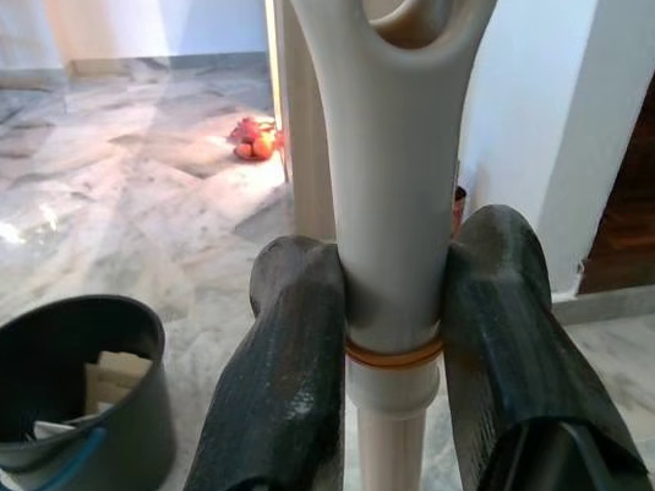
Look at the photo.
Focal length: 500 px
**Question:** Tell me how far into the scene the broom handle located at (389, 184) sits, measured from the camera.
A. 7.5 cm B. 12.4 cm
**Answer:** A

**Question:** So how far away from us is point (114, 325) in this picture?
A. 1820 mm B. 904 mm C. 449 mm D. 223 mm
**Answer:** B

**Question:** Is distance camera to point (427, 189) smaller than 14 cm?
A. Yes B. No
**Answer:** A

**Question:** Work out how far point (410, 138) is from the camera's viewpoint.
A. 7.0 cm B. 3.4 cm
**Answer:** A

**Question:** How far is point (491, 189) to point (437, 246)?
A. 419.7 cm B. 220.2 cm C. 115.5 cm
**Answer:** C

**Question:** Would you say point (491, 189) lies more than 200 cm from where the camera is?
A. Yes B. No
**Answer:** B

